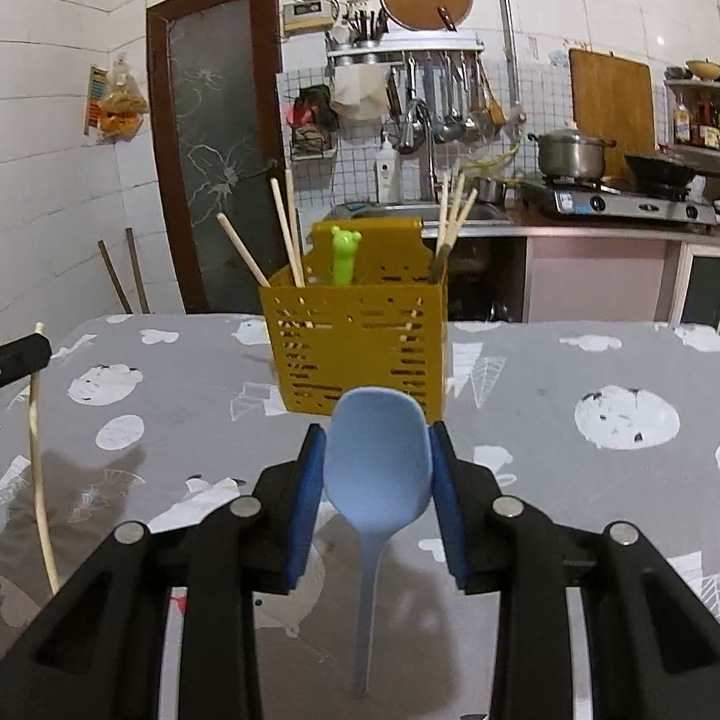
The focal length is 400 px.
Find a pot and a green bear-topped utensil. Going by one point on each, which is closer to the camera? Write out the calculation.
Pot: at (572, 156), depth ≈ 106.9 cm
Green bear-topped utensil: at (343, 255), depth ≈ 28.6 cm
Depths: 28.6 < 106.9
Closer to the camera: green bear-topped utensil
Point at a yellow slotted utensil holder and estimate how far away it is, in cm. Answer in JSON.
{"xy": [360, 345], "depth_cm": 32.1}
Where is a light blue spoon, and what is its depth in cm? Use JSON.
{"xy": [376, 460], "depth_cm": 10.4}
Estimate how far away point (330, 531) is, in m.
0.24
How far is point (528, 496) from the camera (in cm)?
25.1
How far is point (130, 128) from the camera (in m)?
1.38
